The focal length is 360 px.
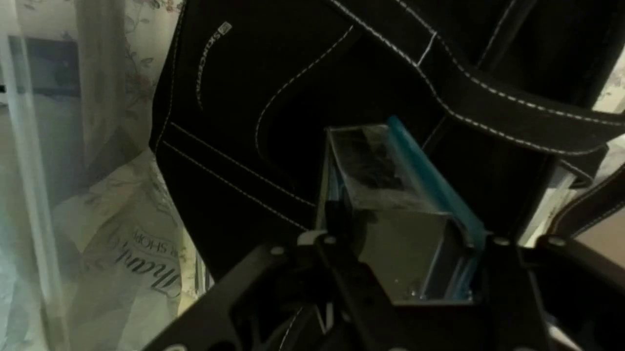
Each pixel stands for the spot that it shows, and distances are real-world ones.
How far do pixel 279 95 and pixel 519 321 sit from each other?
0.740 feet

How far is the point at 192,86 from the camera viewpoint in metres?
0.328

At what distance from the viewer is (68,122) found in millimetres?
359

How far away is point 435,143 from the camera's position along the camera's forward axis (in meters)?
0.330

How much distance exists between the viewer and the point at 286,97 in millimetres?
269

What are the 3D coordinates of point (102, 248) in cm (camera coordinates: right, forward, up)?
(-20.5, 34.5, -6.8)

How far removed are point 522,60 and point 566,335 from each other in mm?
196

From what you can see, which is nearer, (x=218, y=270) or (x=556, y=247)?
(x=556, y=247)

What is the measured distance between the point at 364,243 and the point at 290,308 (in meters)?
0.037

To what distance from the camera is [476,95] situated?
200 millimetres

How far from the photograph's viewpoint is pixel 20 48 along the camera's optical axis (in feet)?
0.518

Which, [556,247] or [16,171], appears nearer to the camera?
[556,247]

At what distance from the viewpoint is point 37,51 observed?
0.369m

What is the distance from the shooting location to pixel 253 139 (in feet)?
0.950

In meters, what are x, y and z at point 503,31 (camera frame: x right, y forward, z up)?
(0.107, 0.204, 0.084)

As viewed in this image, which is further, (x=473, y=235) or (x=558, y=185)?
(x=558, y=185)

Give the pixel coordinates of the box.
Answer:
[385, 171]

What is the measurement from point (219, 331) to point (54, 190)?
0.300 metres
